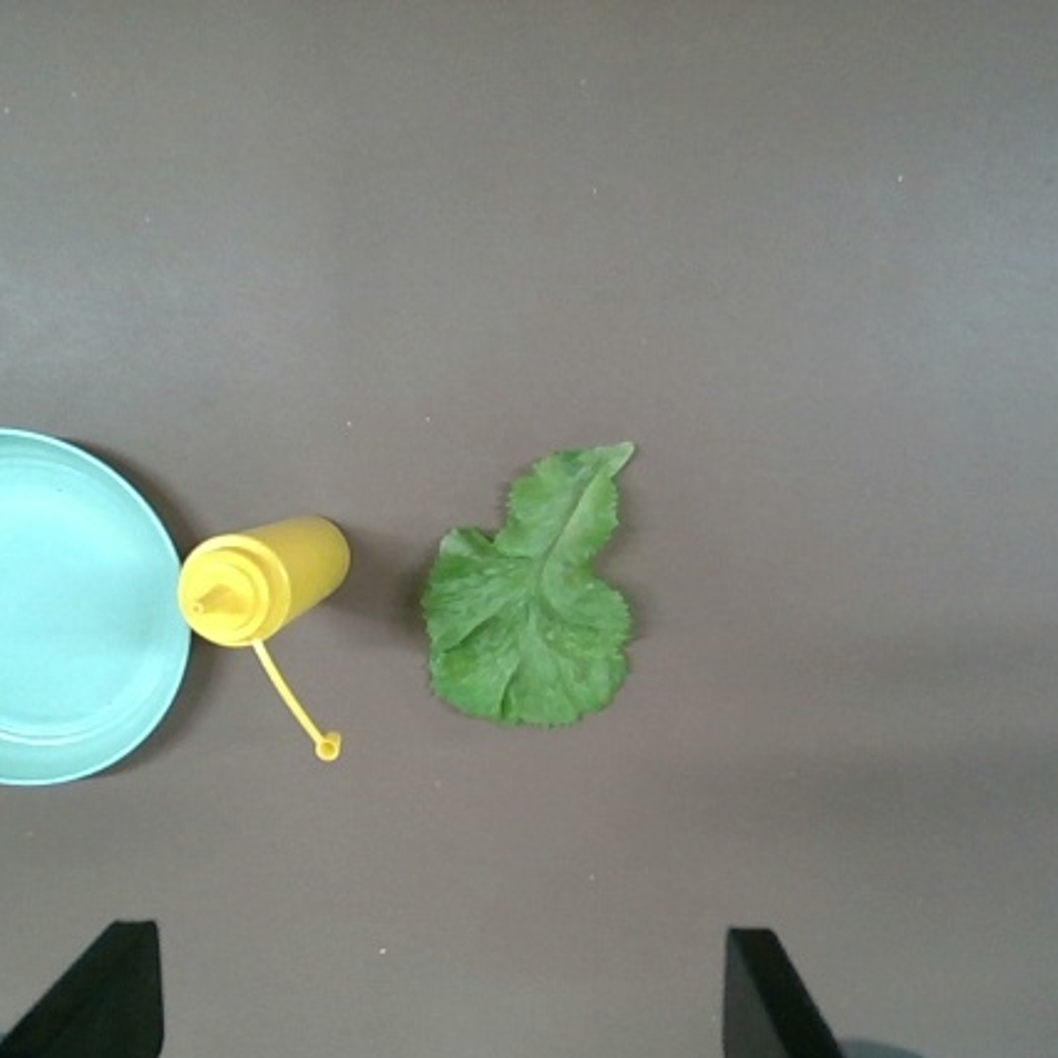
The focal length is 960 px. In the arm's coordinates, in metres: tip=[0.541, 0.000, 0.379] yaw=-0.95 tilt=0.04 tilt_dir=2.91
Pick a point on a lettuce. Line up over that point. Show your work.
Lettuce: at (532, 597)
Going straight down, the gripper lands at: (509, 612)
Offset right in the picture ≈ 0.013 m
Offset up in the picture ≈ 0.009 m
Picture right, in the arm's axes = (cos(yaw), sin(yaw)) = (cos(-0.95), sin(-0.95)) = (0.582, -0.813)
Picture up, in the arm's axes = (-sin(yaw), cos(yaw)) = (0.813, 0.582)
Move = offset right × picture right + offset up × picture up = 0.013 × (0.582, -0.813) + 0.009 × (0.813, 0.582) = (0.015, -0.005) m
Target = tip + move = (0.541, 0.000) + (0.015, -0.005) = (0.556, -0.005) m
Distance to move = √(0.015² + (-0.005)²) = 0.016 m
Lined up before moving (within 0.02 m)? 0.016 < 0.02, so yes
